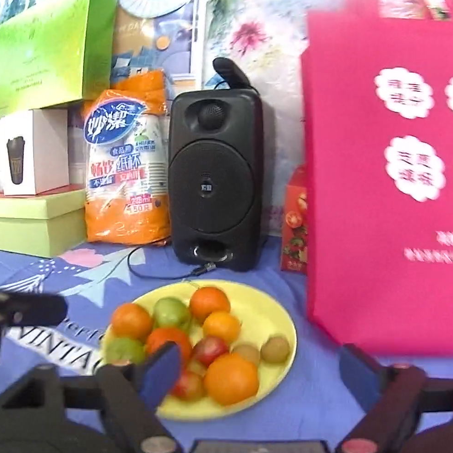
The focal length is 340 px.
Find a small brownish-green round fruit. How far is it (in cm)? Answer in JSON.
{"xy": [276, 350], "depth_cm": 28.9}
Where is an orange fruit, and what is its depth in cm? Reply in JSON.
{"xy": [230, 381], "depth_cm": 24.4}
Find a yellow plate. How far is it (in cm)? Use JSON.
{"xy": [263, 319], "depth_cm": 34.9}
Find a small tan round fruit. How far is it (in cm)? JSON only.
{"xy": [245, 350], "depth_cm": 27.8}
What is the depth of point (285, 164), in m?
0.511
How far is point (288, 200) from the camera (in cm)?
41.1
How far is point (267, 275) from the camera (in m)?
0.434
